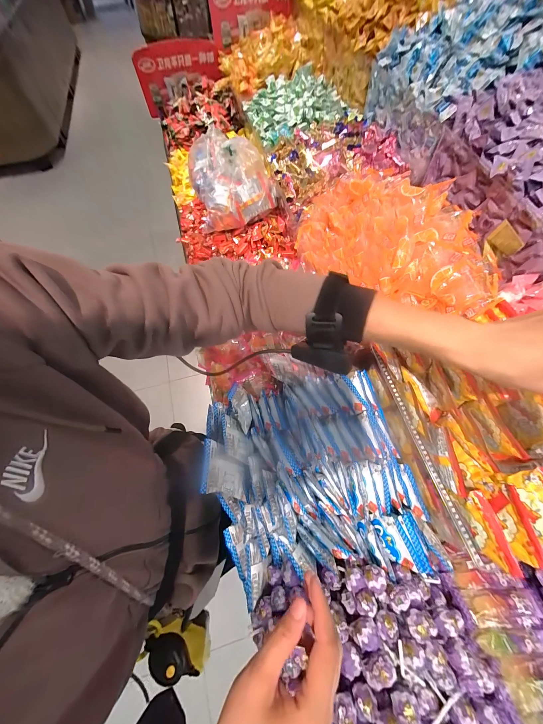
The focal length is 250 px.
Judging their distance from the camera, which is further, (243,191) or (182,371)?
(182,371)

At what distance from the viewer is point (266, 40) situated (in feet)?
2.163

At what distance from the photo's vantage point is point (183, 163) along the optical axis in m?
0.759

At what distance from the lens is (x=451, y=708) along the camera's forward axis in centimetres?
27.3

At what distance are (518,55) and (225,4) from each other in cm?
70.9

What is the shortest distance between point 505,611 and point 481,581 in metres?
0.032

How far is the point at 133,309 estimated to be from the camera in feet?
0.678

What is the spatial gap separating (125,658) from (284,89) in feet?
3.504

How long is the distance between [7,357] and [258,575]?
38.9cm

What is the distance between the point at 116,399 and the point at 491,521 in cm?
41.4

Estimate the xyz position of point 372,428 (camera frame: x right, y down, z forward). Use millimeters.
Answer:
(161, 106, 405)

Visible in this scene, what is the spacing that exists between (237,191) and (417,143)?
36.8cm

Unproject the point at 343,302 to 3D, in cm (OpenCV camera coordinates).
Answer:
(7.0, -5.8, 24.5)

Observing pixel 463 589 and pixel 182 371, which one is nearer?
pixel 463 589

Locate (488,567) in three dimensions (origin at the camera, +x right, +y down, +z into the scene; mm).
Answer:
(236, 223, 276)

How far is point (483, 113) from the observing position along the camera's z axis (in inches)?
15.55

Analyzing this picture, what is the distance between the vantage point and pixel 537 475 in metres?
0.264

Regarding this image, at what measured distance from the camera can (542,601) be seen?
33.6 centimetres

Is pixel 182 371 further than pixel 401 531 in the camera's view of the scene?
Yes

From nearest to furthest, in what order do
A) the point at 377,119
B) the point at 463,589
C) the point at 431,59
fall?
the point at 463,589, the point at 431,59, the point at 377,119

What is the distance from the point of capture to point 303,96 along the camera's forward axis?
2.022 feet

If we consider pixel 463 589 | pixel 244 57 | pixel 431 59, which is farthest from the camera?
pixel 244 57

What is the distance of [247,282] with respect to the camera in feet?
0.869
